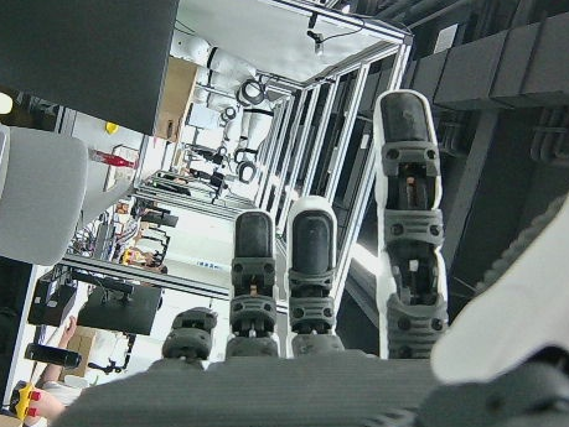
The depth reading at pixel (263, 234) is 236 mm.
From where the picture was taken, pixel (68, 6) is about 715 mm away.
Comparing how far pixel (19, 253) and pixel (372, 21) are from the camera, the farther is pixel (372, 21).
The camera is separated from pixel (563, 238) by 102 mm.
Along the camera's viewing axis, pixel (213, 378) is 130 mm out.
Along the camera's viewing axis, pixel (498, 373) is 96 mm out.
